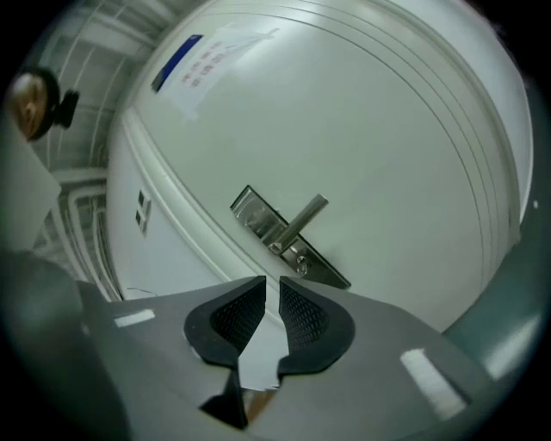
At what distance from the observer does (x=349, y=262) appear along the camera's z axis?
23.9cm

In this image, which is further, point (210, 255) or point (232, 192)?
point (210, 255)

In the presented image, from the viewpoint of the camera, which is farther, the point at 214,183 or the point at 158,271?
the point at 158,271

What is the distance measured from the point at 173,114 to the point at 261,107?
286 millimetres

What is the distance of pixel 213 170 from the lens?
0.870 feet

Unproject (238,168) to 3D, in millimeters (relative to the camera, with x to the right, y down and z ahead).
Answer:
(-76, -101, 250)

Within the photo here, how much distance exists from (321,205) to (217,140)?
255mm

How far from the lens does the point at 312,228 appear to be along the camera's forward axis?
242 millimetres

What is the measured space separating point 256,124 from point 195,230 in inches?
11.39

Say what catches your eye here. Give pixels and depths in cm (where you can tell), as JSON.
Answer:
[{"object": "lever handle", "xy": [306, 216]}, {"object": "small round glint", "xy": [300, 259], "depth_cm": 26.0}, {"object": "steel lock plate", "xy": [288, 242], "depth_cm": 23.7}]

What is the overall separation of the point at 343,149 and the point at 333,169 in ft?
0.129

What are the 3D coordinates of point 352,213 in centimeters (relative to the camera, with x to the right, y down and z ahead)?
(14.0, -0.9, 21.6)

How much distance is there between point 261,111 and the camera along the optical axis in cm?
21.1

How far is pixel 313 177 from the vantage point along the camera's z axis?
21.9 centimetres

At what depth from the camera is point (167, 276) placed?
0.443 meters

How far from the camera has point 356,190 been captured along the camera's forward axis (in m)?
0.206

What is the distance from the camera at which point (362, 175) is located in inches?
7.74

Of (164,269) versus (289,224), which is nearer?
(289,224)
